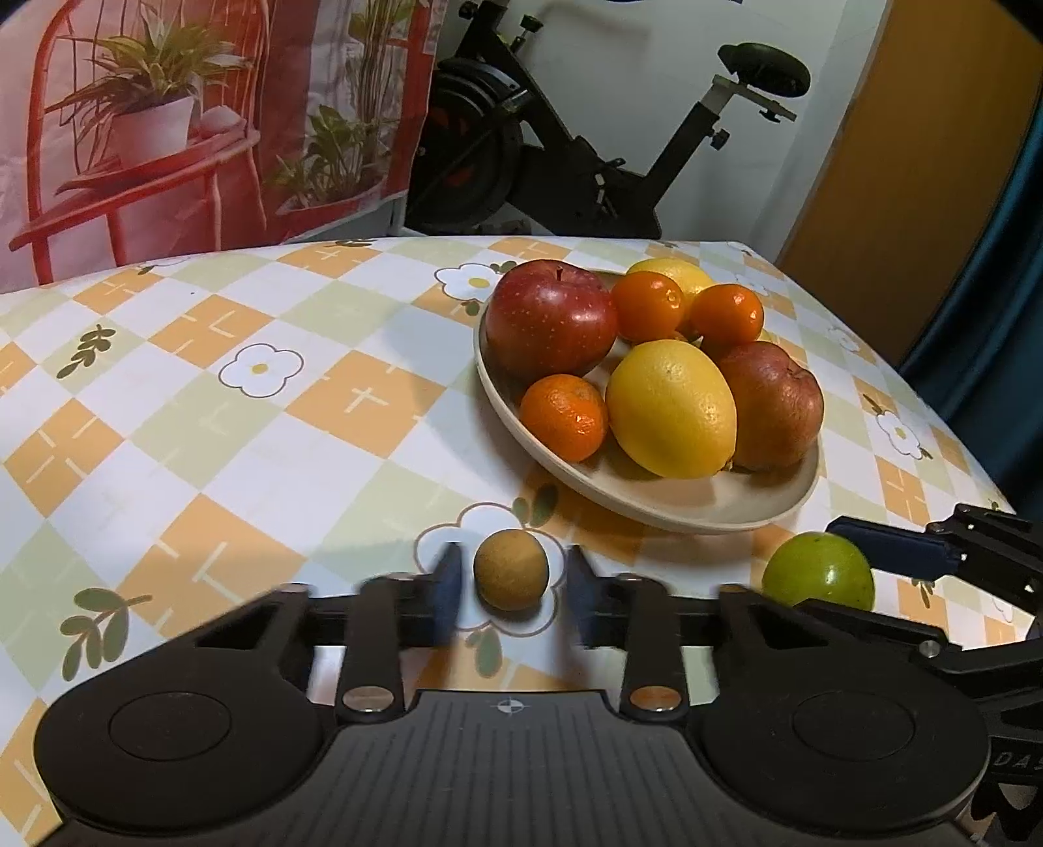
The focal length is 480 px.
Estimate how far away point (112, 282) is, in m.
0.237
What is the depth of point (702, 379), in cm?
18.4
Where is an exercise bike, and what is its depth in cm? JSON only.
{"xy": [472, 166], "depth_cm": 112.6}
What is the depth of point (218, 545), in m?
0.149
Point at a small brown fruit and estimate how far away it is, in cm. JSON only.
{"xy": [512, 571], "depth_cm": 15.0}
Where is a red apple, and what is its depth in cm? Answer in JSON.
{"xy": [552, 313], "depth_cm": 19.4}
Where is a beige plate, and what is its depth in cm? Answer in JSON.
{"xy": [729, 501], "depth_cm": 21.5}
